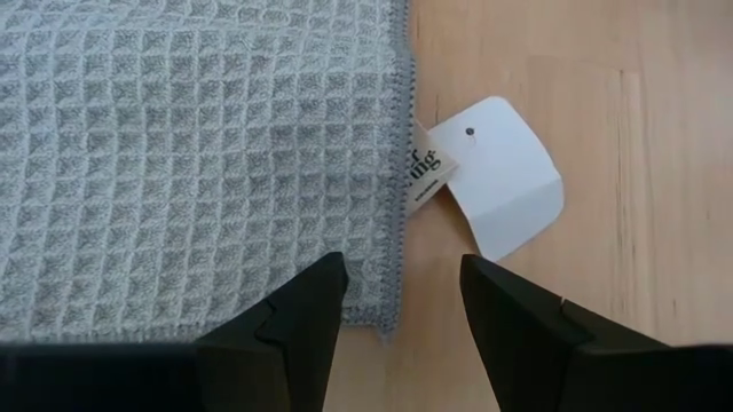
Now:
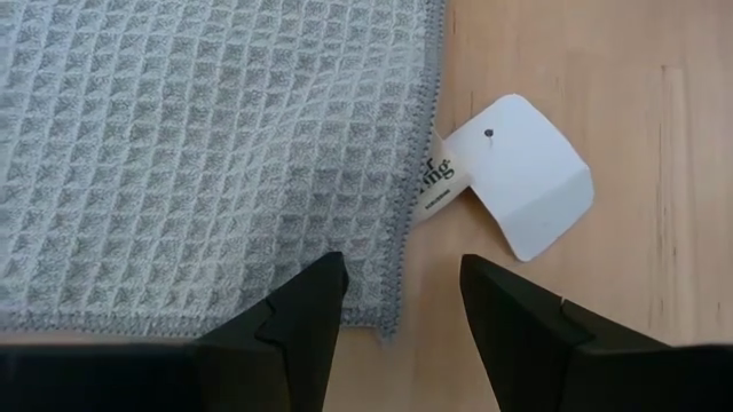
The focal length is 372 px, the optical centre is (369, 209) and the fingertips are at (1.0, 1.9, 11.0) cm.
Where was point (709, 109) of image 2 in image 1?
[664, 112]
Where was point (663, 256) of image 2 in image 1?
[623, 254]
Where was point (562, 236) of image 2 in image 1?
[529, 239]
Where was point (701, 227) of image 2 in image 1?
[658, 226]
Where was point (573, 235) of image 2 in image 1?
[543, 237]
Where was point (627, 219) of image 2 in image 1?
[589, 219]
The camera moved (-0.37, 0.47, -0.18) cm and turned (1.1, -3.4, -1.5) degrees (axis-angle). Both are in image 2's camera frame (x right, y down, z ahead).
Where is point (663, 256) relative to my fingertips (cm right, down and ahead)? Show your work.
Same point in image 1: (623, 254)
Lens distortion: small
Corrected for the turn = (623, 254) rotated by (-1.1, 3.4, 1.5) degrees = (656, 271)
Disparity in y = 271 - 256 = 15 px
Pixels from centre = 271 - 209 = 62 px
Depth = (focal length · move down - pixels from centre · move ahead) / disparity = (372 · 0.47 - 62 · (-0.18)) / 15 = (174.84 - (-11.16)) / 15 = 186 / 15 = 12.4 cm
Right of the camera = (x - centre x) · depth / focal length = (663 - 369) · 12.4 / 372 = 9.8 cm
Down from the camera = (y - centre y) · depth / focal length = (256 - 209) · 12.4 / 372 = 1.6 cm
From the fingertips = (right, down, depth) - fingertips = (9.8, 1.6, 12.4) - (1.0, 1.9, 11.0) = (8.8, -0.3, 1.4) cm
Between the fingers? no
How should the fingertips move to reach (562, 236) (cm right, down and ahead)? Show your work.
Same point in image 1: (529, 239)
Lens distortion: small
Corrected for the turn = (529, 239) rotated by (-1.1, 3.4, 1.5) degrees = (555, 252)
Disparity in y = 252 - 236 = 16 px
Pixels from centre = 252 - 209 = 43 px
Depth = (focal length · move down - pixels from centre · move ahead) / disparity = (372 · 0.47 - 43 · (-0.18)) / 16 = (174.84 - (-7.74)) / 16 = 182.58 / 16 = 11.4 cm
Right of the camera = (x - centre x) · depth / focal length = (562 - 369) · 11.4 / 372 = 5.9 cm
Down from the camera = (y - centre y) · depth / focal length = (236 - 209) · 11.4 / 372 = 0.8 cm
From the fingertips = (right, down, depth) - fingertips = (5.9, 0.8, 11.4) - (1.0, 1.9, 11.0) = (4.9, -1.1, 0.4) cm
Between the fingers? maybe
